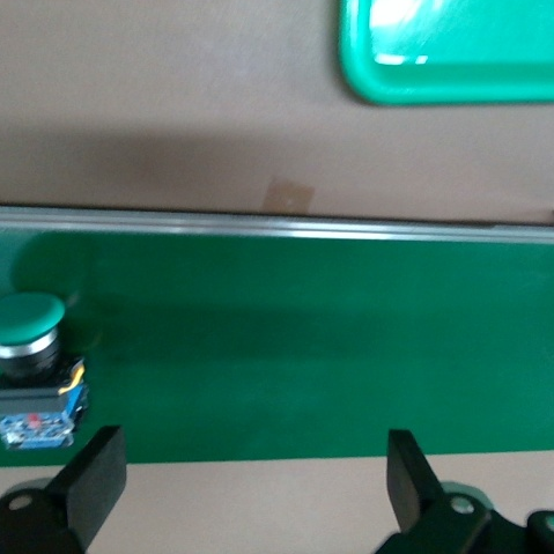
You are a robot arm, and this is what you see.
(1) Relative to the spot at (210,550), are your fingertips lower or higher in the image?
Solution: higher
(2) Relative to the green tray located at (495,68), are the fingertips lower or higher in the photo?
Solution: lower
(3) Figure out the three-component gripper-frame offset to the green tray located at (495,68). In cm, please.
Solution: right by 13.4 centimeters, up by 17.1 centimeters, forward by 11.8 centimeters
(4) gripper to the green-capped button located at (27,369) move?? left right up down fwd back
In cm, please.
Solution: left by 11.8 centimeters, up by 0.9 centimeters, forward by 5.7 centimeters
